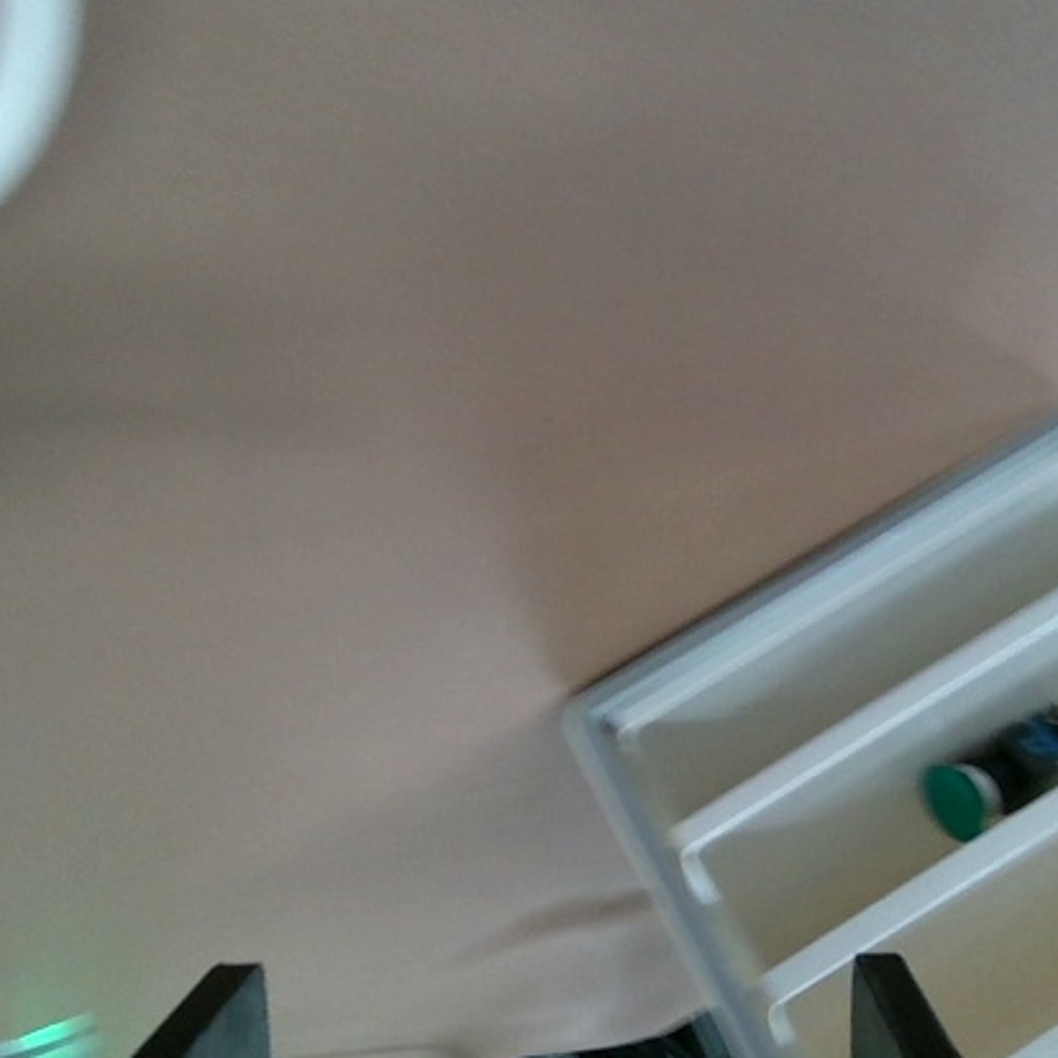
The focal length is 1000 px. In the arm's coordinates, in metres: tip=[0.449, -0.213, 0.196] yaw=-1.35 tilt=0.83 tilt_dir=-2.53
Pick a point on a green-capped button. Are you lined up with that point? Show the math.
Green-capped button: at (974, 795)
Where the gripper would land if lowered vertically: (323, 354)
Error right in the image ≈ 0.217 m
Error up in the image ≈ -0.226 m
Image right, in the arm's axes = (cos(yaw), sin(yaw)) = (cos(-1.35), sin(-1.35)) = (0.219, -0.976)
Image up, in the arm's axes = (-sin(yaw), cos(yaw)) = (0.976, 0.219)
Move = error right · image right + error up · image up = 0.217 · (0.219, -0.976) + (-0.226) · (0.976, 0.219) = (-0.173, -0.261) m
Goal = tip + move = (0.449, -0.213) + (-0.173, -0.261) = (0.276, -0.474) m
Distance to move = √((-0.173)² + (-0.261)²) = 0.313 m
Lined up (within 0.02 m)? 0.313 ≥ 0.02, so no
